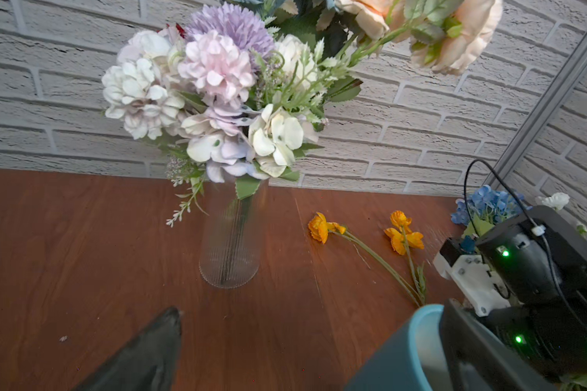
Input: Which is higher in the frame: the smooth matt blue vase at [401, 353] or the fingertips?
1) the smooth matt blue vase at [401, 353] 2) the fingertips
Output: 2
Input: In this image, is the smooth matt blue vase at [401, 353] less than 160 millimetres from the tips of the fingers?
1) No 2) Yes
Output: 2
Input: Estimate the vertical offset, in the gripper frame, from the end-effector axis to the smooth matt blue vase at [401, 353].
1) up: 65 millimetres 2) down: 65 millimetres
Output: 2
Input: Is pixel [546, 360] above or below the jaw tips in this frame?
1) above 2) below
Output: 2
